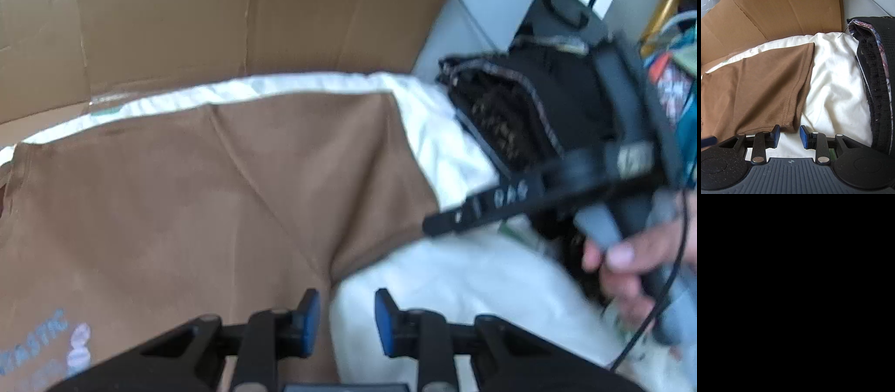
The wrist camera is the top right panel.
The distance from the camera to the white sheet at x=834, y=83 is 18 centimeters.
The camera sees the point at x=808, y=60 at a depth of 20 centimeters.
Between the point at x=836, y=72 and the point at x=779, y=66, the one closer to the camera is the point at x=836, y=72.
A straight line from the point at x=784, y=81 to the point at x=743, y=23 would be 23 centimeters long.
The point at x=743, y=23 sits 24 centimeters from the camera.
